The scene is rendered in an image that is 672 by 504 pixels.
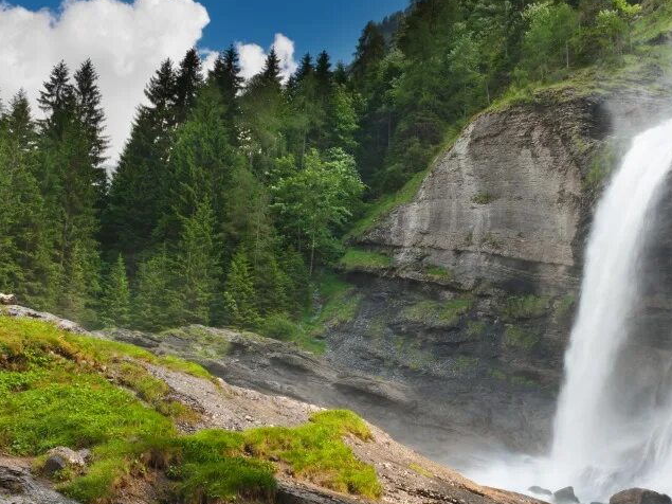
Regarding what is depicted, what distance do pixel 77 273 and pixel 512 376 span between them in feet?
93.2

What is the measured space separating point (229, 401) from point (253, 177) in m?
38.9

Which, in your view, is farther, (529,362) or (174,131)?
(174,131)

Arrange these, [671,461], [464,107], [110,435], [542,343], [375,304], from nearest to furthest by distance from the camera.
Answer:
[110,435] < [671,461] < [542,343] < [375,304] < [464,107]

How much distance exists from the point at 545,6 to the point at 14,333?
172ft

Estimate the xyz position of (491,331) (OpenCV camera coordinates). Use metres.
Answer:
(9.08, 4.66, 41.47)

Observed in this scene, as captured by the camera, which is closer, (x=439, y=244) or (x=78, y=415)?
(x=78, y=415)

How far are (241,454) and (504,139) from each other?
34.8m

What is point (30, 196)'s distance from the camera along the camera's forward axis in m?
49.2

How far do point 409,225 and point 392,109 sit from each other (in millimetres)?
21692

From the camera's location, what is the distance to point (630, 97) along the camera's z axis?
43.9 meters

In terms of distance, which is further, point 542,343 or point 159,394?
point 542,343

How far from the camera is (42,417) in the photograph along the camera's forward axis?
15295 millimetres

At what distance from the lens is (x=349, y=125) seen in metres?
65.1

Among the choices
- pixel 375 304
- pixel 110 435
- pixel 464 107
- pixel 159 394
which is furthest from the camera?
pixel 464 107

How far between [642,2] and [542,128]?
23.7 metres

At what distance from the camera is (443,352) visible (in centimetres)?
4181

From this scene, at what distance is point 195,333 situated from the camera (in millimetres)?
39762

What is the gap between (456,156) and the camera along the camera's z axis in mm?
48176

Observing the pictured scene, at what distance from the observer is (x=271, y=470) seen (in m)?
14.9

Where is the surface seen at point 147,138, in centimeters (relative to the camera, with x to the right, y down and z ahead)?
(-1728, -1042, 6685)

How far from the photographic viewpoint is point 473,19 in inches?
2776

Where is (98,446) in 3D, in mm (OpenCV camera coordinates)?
(-4799, 3939, 14531)
